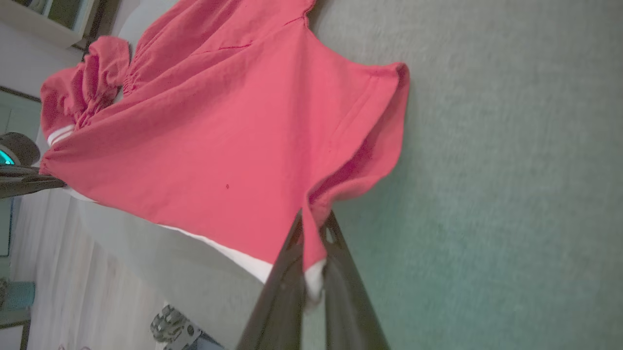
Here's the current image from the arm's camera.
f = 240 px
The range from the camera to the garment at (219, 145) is 19.0 centimeters.
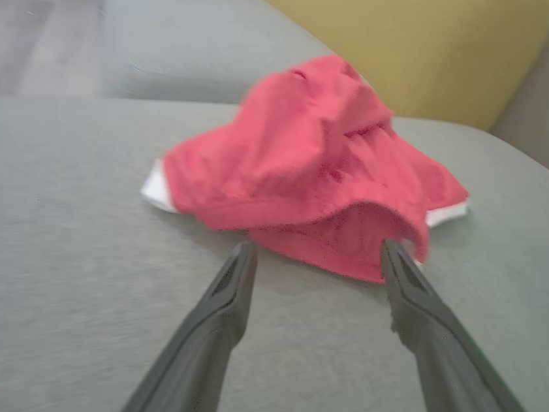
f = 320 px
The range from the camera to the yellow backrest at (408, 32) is 69.8 centimeters.
